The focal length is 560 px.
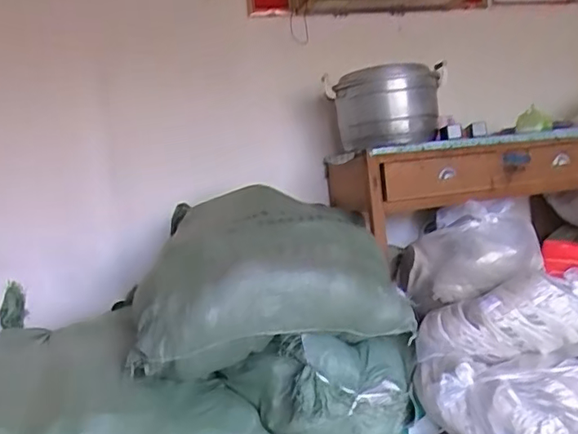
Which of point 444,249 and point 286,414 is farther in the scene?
point 444,249

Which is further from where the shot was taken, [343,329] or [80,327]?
[80,327]

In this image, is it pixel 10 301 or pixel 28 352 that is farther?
pixel 10 301

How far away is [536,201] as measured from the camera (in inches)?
93.44

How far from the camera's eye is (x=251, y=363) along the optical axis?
1568 millimetres

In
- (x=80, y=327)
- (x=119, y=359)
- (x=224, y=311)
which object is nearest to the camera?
(x=224, y=311)

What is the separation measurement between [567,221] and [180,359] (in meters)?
1.763

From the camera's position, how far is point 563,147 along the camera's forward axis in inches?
77.39

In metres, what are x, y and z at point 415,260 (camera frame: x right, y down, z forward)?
(0.414, 0.143, 1.813)

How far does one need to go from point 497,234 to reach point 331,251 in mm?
514

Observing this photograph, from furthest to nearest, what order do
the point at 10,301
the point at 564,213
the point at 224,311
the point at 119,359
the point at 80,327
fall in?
1. the point at 564,213
2. the point at 10,301
3. the point at 80,327
4. the point at 119,359
5. the point at 224,311

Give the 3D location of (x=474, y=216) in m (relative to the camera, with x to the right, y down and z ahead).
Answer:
(0.579, -0.001, 1.732)

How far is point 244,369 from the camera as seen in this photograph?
61.70 inches

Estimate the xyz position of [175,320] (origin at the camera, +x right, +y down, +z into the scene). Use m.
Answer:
(-0.293, 0.266, 1.428)

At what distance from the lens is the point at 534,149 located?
76.25 inches

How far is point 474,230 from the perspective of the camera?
5.539ft

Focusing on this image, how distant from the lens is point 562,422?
1.283 m

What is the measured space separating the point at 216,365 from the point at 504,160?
1181mm

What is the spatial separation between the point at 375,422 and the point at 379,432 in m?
0.032

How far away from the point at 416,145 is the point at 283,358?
85.9 centimetres

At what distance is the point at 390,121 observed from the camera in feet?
6.146

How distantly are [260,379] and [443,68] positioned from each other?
1.271m

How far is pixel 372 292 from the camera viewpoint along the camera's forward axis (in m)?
1.536
